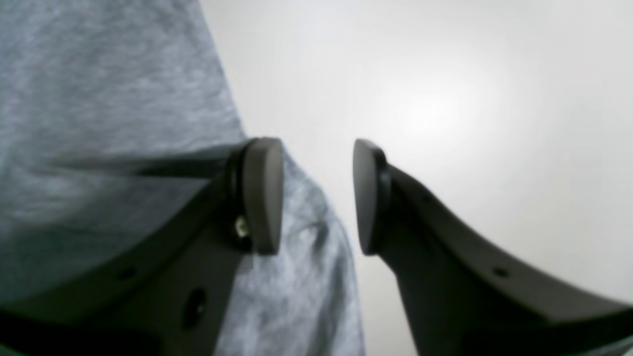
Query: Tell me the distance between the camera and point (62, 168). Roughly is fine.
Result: About 129 mm from the camera.
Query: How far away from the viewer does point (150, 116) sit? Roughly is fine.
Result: Around 137 mm.
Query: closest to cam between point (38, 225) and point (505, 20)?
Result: That would be point (38, 225).
